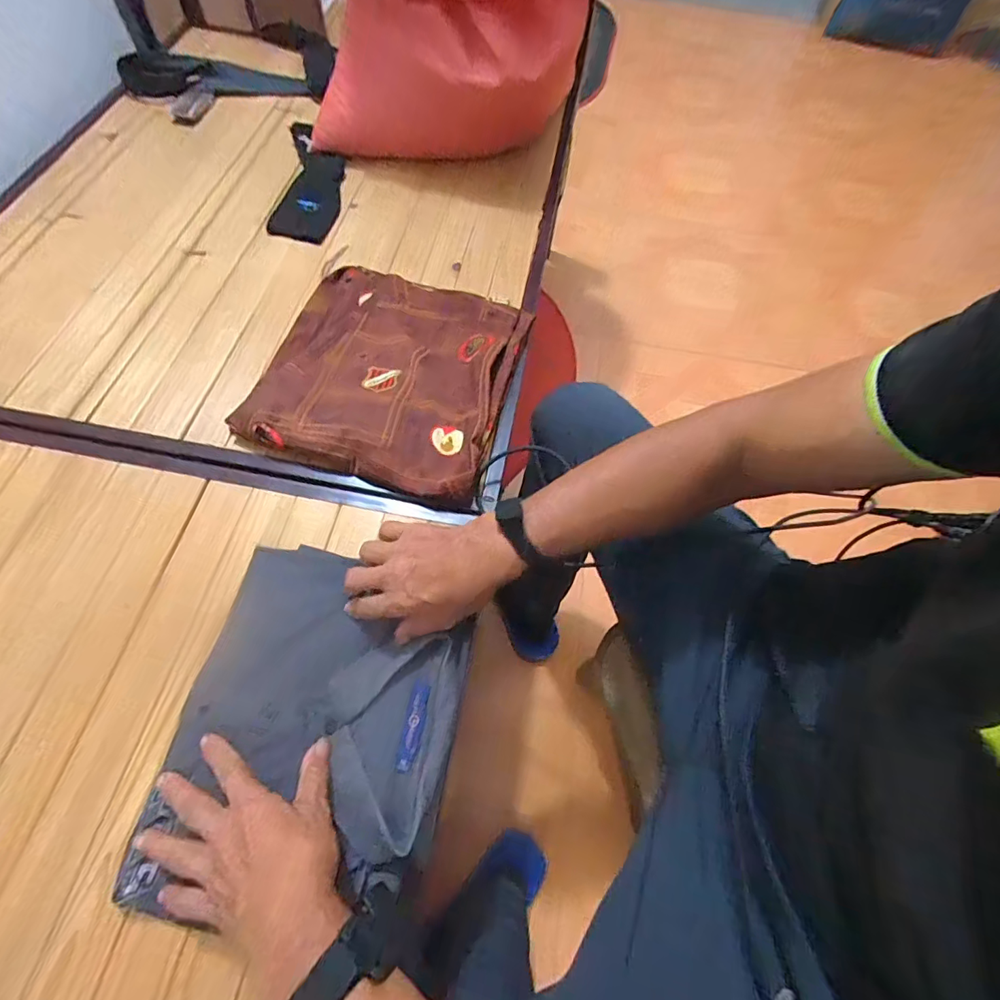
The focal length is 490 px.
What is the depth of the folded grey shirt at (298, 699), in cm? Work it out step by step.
Edges: (305, 547), (158, 919)
Real size ≈ 34.8 cm
Size in pixels = √((305 - 158)² + (919 - 547)²) = 400 px
Depth = focal length · real size / size in pixels = 490 · 34.8 / 400 = 42.6 cm
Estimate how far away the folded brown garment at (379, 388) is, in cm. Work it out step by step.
Edges: (230, 414), (475, 495)
Real size ≈ 31.5 cm
Size in pixels = √((475 - 230)² + (495 - 414)²) = 258 px
Depth = focal length · real size / size in pixels = 490 · 31.5 / 258 = 59.8 cm
